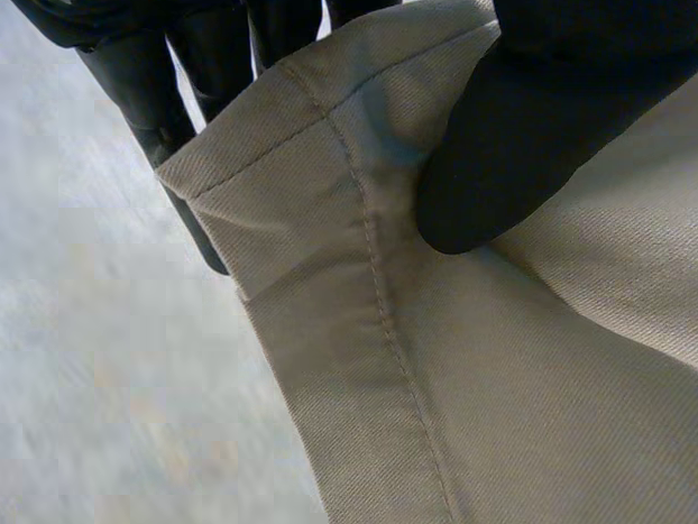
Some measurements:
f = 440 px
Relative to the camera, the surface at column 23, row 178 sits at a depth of 0.70 m.
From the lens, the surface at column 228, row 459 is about 0.62 m away.
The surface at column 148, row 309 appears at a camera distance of 0.67 m.
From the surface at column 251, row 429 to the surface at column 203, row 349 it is 0.14 m.
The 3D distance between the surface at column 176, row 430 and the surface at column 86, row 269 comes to 0.28 m.
